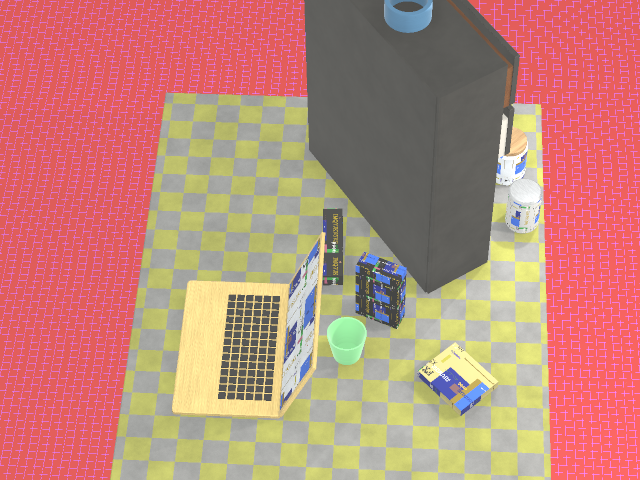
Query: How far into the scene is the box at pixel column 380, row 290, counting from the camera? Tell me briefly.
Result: Looks like 363 cm.
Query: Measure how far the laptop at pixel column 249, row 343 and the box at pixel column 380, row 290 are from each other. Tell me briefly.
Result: Just about 30 cm.
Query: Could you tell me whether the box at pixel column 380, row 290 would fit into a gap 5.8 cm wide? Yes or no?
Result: no
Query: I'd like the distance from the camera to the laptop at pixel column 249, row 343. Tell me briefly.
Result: About 368 cm from the camera.
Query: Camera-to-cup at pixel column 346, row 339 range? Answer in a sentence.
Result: It's about 368 cm away.
